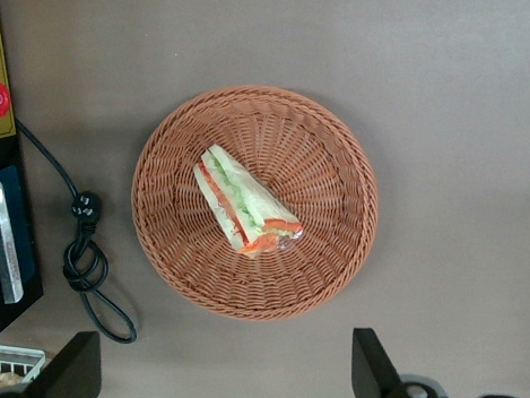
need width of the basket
~294mm
